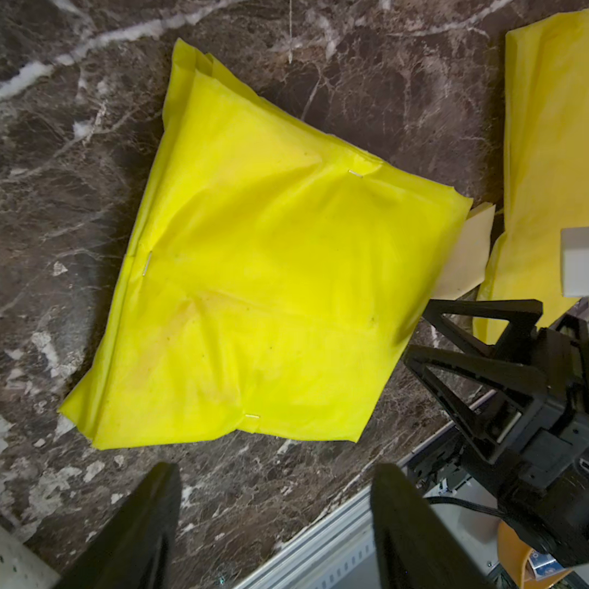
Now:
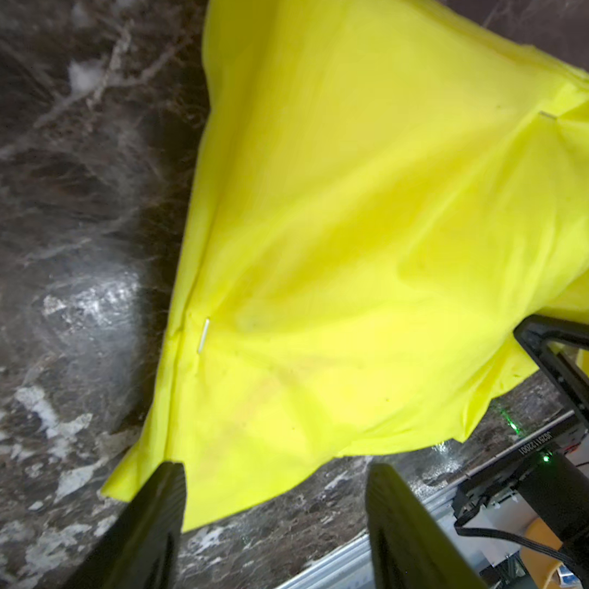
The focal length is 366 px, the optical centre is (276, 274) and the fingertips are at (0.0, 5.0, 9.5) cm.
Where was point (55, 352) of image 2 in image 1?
[59, 304]
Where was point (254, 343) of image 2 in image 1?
[178, 272]
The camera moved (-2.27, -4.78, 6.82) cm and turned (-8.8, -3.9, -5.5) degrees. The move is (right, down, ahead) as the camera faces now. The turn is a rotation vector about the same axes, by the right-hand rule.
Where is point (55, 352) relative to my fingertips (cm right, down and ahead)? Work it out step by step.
Same point in image 1: (59, 304)
Lens distortion: small
Corrected for the turn = (59, 304) rotated by (8.8, 3.9, 5.5) degrees = (92, 229)
Disparity in y = 229 - 352 = -123 px
Pixels from centre = 229 - 274 = -45 px
Depth = (focal length * move down - pixels from centre * move ahead) / disparity = (366 * (-4.78) - (-45) * 6.82) / (-123) = (-1749.48 - (-306.9)) / (-123) = -1442.58 / (-123) = 11.7 cm
Right of the camera ≈ -7.1 cm
Down from the camera ≈ 2.3 cm
Offset = (right, down, depth) - fingertips = (-7.1, 2.3, 11.7) - (0.0, 5.0, 9.5) = (-7.1, -2.7, 2.2) cm
Between the fingers? no
